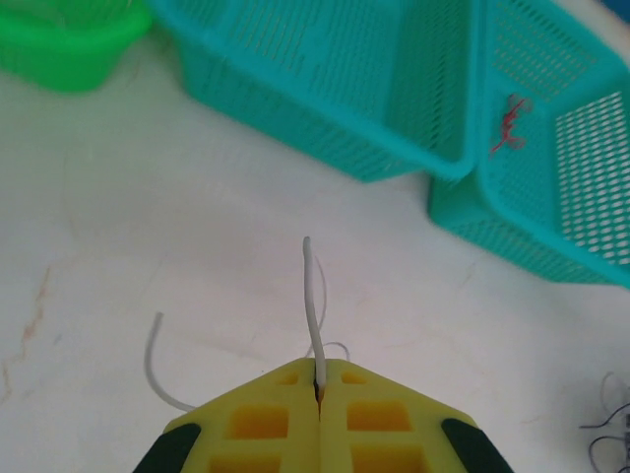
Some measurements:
What's the depth of point (550, 271) in this frame? Report lengths in millimetres. Roughly is fine.
414 mm
Need to know how much deeper point (566, 241) is than point (276, 389). Report lengths in millimetres. Roughly is fine.
245 mm
Depth comparison between point (422, 223) and point (249, 93): which is farther?
point (422, 223)
How far apart are point (456, 407) and point (422, 223) in real space, point to point? Report lengths in millimetres. Roughly is fine.
177 mm
Camera distance of point (147, 149)? Report lengths in millimetres. Roughly is fine.
301 mm
How far is point (456, 407) from me, looking through this camera? Report lengths in millimetres. Roughly is fine.
348 mm
